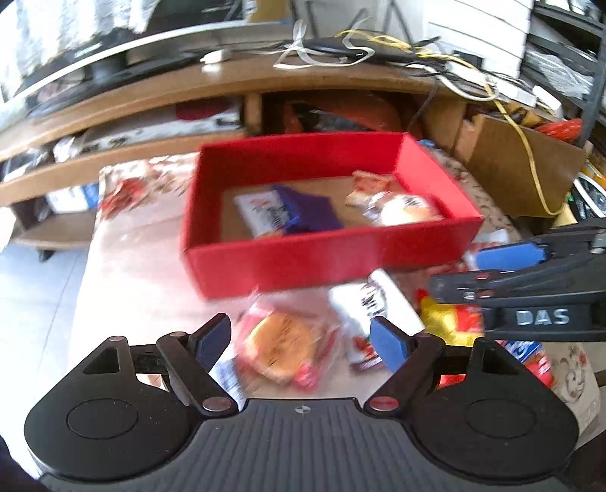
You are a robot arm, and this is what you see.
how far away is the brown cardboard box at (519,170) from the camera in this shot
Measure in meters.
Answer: 0.463 meters.
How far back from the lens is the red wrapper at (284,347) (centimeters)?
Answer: 20.3 centimeters.
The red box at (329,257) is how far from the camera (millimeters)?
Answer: 237 millimeters.
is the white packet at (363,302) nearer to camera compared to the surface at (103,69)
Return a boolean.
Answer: True
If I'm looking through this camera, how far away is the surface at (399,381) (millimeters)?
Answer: 69 millimeters.
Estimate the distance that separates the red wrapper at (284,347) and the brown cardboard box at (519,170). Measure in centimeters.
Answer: 60.6 centimeters.
